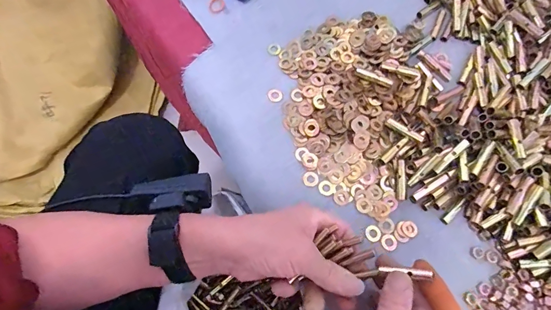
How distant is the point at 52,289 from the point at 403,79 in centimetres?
40.3

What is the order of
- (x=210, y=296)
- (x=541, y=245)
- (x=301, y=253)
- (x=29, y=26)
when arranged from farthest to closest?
1. (x=29, y=26)
2. (x=210, y=296)
3. (x=541, y=245)
4. (x=301, y=253)

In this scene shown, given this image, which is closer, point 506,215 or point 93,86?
point 506,215

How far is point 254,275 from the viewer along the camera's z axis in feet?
0.974

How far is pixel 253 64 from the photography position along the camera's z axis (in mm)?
408

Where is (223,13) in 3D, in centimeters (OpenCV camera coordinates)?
(-6.4, -17.3, 42.6)

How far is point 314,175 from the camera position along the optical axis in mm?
375

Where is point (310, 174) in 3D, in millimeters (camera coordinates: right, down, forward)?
(37, 21, 376)

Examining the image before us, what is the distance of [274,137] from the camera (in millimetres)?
391

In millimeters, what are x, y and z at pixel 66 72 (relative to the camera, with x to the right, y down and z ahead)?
(-426, -169, 713)

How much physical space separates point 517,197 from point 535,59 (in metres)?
0.162

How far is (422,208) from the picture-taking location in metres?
0.367

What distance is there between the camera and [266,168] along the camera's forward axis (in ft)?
1.273

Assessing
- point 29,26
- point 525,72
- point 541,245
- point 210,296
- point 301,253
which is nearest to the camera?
point 301,253

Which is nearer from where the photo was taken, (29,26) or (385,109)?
(385,109)

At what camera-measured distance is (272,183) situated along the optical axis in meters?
0.383

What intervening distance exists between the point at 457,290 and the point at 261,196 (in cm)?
22.0

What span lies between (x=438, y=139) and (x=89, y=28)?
66.9 cm

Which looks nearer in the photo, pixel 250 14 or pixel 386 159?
pixel 386 159

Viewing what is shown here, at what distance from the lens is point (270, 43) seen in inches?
16.36

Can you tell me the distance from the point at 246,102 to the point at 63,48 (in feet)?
1.689

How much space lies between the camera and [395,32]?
0.415m

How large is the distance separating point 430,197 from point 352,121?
113 mm
